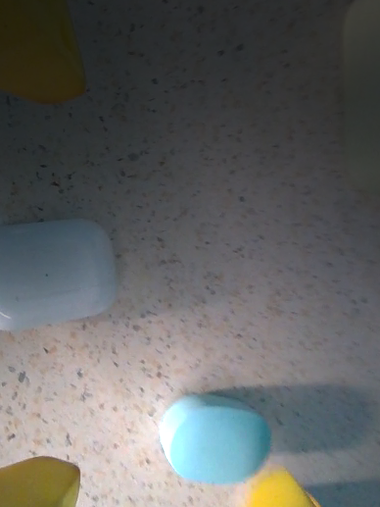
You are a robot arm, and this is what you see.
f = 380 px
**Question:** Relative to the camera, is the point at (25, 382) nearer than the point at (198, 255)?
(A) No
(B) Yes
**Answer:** B

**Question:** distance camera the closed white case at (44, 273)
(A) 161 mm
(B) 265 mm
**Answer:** A

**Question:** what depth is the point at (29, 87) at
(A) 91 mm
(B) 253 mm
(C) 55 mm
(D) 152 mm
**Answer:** A

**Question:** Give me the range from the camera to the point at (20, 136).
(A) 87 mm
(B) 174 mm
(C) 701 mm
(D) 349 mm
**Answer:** B

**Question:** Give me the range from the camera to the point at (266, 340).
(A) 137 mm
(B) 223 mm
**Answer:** B

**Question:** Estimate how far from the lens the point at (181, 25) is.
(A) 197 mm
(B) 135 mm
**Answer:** A

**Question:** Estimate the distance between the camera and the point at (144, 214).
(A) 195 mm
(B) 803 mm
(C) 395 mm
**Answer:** A

